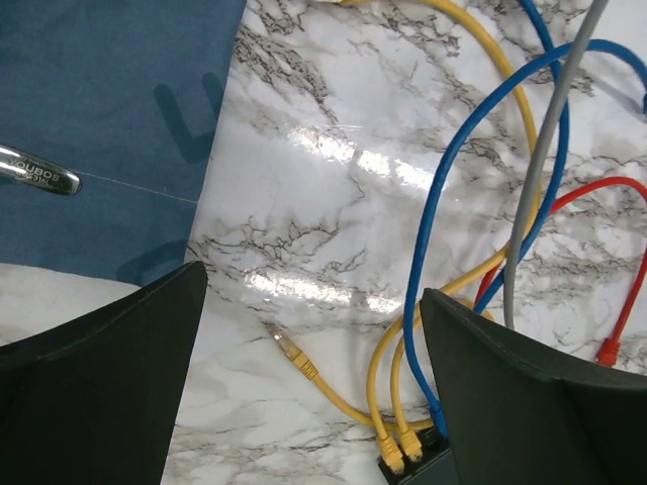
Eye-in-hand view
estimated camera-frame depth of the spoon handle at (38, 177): 17.7 cm
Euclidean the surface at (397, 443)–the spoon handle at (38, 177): 28.5 cm
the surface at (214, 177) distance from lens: 21.2 cm
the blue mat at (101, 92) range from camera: 17.6 cm
